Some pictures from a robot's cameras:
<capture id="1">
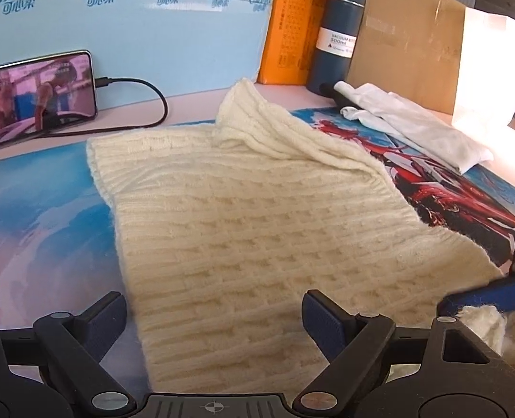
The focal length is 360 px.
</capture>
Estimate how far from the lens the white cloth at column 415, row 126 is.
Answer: ~48.5 cm
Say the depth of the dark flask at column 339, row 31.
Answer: ~53.5 cm
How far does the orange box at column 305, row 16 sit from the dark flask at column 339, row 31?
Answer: ~6.5 cm
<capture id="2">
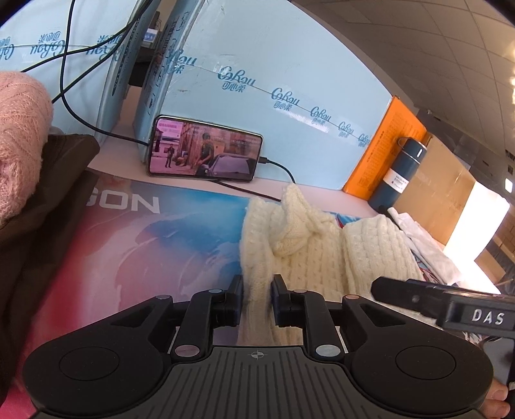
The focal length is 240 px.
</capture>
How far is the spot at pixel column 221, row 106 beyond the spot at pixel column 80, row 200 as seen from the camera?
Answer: ~13.4 cm
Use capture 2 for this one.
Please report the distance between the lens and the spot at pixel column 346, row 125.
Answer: ~42.9 cm
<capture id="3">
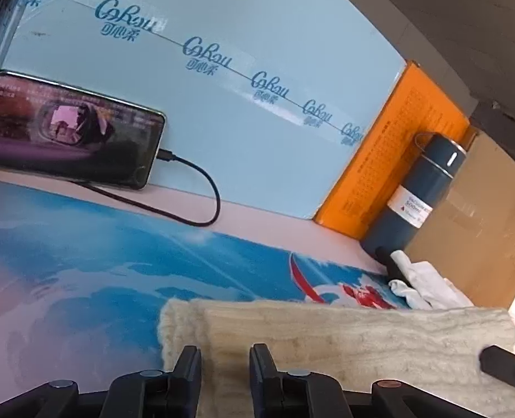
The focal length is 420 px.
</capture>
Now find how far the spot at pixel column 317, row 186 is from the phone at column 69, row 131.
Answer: ~36.0 cm
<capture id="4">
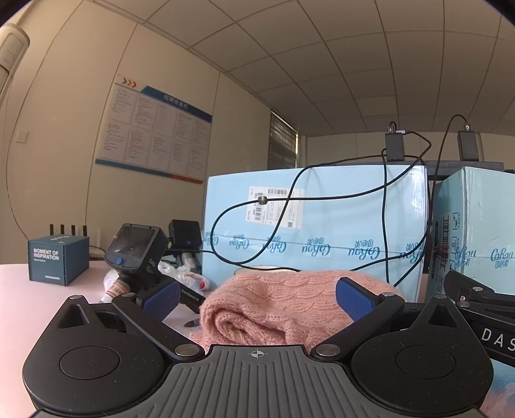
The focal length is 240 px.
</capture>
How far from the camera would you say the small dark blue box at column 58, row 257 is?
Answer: ~40.9 cm
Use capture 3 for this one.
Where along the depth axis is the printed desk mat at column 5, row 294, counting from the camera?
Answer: ~17.2 cm
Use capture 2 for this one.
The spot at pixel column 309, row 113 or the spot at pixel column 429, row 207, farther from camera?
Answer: the spot at pixel column 429, row 207
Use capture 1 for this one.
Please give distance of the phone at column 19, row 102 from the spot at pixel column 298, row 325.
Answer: ~29.7 cm
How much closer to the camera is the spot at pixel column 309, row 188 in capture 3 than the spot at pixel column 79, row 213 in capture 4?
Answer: 97.6 cm
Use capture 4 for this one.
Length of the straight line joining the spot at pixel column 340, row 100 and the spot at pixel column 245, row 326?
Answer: ~345.1 cm
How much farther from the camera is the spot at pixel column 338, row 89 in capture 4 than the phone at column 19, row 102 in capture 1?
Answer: 238.1 cm
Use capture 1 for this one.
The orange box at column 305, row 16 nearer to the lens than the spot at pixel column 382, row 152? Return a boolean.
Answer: false
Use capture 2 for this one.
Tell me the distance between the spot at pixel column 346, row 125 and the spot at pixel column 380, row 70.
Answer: ~508.1 cm
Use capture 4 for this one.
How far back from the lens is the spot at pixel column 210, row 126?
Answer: ~255.6 cm
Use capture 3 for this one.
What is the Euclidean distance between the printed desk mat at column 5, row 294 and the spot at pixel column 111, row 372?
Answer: ~6.6 cm
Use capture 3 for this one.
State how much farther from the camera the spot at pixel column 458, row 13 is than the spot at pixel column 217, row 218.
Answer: ~310.9 cm
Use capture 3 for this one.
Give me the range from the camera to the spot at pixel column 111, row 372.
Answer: ~17.0 cm
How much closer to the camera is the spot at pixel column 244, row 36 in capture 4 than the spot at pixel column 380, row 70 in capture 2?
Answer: 195.5 cm
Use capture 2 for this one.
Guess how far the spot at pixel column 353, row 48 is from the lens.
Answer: ~343.2 cm
